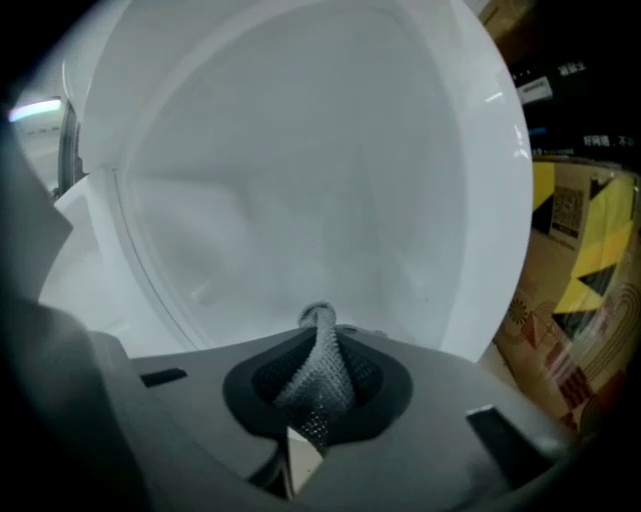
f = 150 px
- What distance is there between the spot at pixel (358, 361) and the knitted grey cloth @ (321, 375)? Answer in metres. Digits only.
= 0.024
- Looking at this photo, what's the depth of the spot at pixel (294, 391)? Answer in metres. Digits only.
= 0.065
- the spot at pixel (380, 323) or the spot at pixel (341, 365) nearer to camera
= spot at pixel (341, 365)
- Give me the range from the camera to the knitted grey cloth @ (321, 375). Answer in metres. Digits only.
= 0.072
